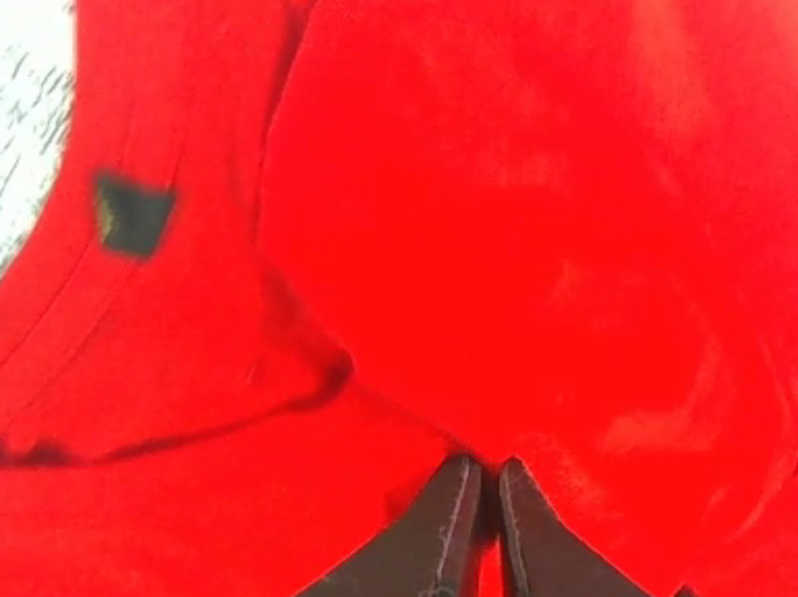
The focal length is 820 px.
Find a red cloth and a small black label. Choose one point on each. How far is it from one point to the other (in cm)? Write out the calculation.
Red cloth: at (552, 175), depth ≈ 18.7 cm
Small black label: at (131, 212), depth ≈ 17.4 cm
Gap in the image plane ≈ 9.2 cm
Depth gap = 18.7 - 17.4 = 1.3 cm
Straight-line distance = sqrt(gap in the image plane^2 + depth gap^2) = sqrt(9.2^2 + 1.3^2) = 9.3 cm
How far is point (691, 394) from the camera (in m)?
0.224
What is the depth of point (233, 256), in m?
0.187
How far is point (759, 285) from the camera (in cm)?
21.8
